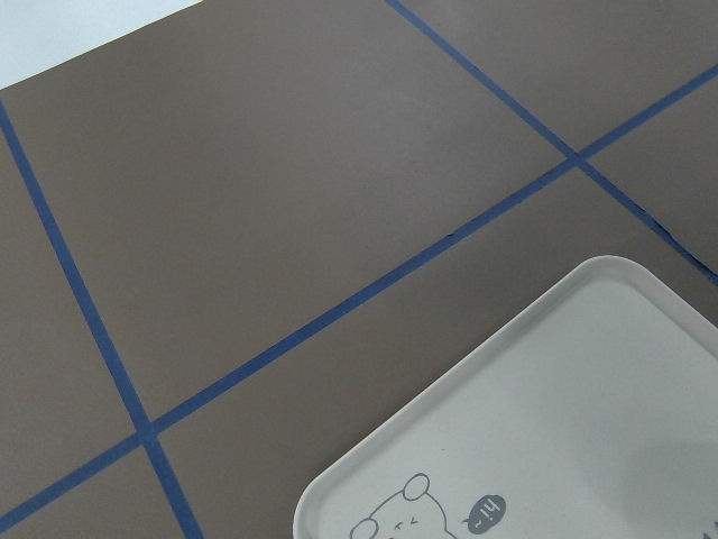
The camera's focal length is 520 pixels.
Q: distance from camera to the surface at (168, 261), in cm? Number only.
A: 41.6
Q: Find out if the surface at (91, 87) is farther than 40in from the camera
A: no
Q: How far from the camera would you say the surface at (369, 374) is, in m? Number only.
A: 0.365
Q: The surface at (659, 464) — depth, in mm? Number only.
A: 329
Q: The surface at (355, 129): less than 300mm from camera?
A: no
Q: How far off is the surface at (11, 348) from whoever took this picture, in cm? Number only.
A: 38.6
